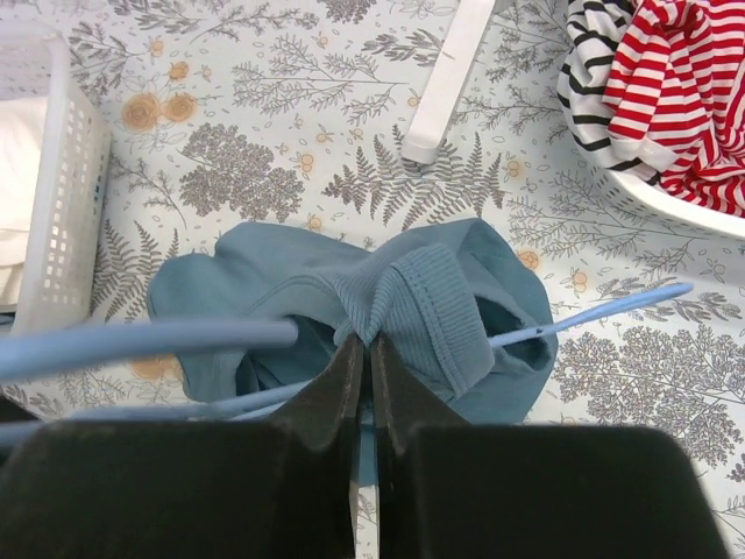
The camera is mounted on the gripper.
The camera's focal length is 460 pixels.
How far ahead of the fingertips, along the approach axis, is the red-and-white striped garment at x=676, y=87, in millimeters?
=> For the fingertips to be even with the red-and-white striped garment at x=676, y=87, the arm must advance 169 millimeters.
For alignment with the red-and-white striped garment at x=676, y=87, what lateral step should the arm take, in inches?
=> The side-to-side move that centers the gripper on the red-and-white striped garment at x=676, y=87 is 6.8 inches right.
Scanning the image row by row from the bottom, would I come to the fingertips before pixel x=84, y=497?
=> No.
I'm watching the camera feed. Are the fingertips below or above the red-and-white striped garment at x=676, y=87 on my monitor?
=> In the camera image, the fingertips are below the red-and-white striped garment at x=676, y=87.
